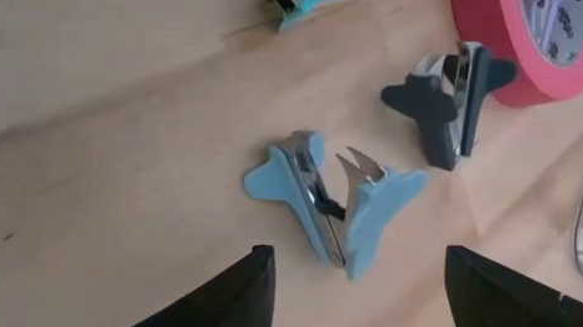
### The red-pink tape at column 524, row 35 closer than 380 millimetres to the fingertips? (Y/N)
Y.

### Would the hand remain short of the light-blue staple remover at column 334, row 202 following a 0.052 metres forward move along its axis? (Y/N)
N.

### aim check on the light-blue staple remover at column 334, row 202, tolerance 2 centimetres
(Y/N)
Y.

